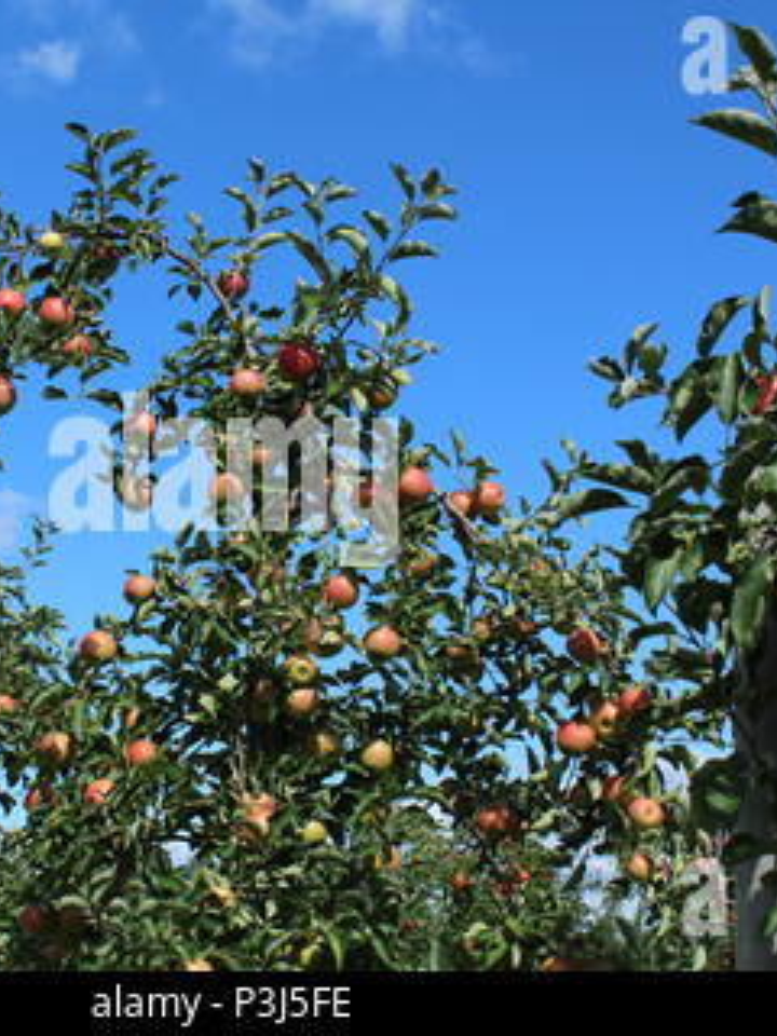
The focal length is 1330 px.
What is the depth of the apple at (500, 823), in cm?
431.1
